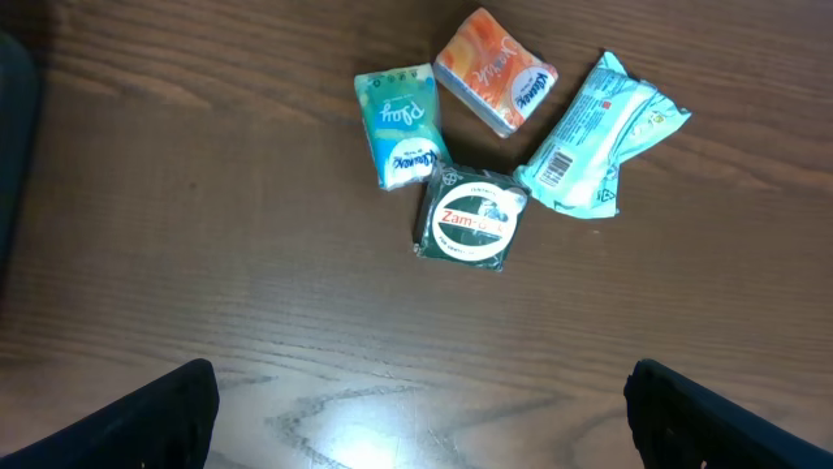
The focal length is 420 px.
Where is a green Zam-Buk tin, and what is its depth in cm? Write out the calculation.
Position in the image: (475, 199)
Opposite edges: (422, 206), (516, 227)
Size in pixels = √((516 − 422)² + (227 − 206)²) = 96 px
Actual size ≈ 6.5 cm
Distance from the camera = focal length × actual size / size in pixels = 420 × 6.5 / 96 = 28.4 cm
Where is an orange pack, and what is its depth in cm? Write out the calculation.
Position in the image: (487, 69)
Opposite edges: (452, 38), (535, 108)
Size in pixels = √((535 − 452)² + (108 − 38)²) = 109 px
Actual size ≈ 7.3 cm
Distance from the camera = focal length × actual size / size in pixels = 420 × 7.3 / 109 = 28.1 cm
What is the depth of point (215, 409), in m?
0.10
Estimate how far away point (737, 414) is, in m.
0.07
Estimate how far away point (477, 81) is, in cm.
28.3
